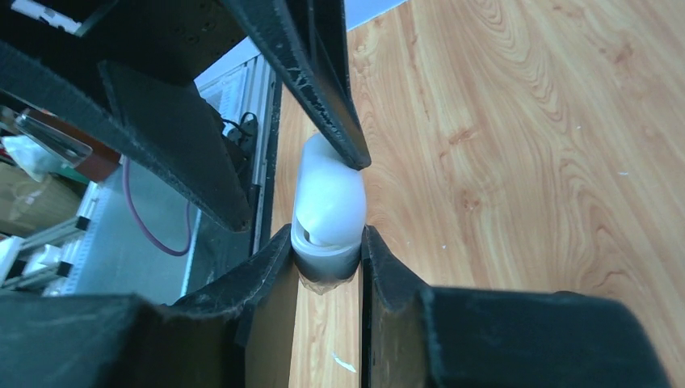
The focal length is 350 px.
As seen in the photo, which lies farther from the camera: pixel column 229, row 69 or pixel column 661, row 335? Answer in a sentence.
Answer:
Pixel column 229, row 69 is deeper.
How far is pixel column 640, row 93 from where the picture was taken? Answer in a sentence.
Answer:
Pixel column 640, row 93 sits about 33.9 cm away.
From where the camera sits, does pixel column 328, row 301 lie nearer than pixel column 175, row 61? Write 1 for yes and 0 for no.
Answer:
0
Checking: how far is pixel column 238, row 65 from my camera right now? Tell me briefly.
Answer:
Estimated at 79.7 cm.
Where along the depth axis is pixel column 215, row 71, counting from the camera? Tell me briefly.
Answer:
Around 81.0 cm.
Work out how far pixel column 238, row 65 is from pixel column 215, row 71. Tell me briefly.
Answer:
Somewhere around 6.1 cm.
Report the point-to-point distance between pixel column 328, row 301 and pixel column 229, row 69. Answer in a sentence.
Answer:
My estimate is 62.5 cm.
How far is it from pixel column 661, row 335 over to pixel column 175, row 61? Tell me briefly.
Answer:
About 36.3 cm.
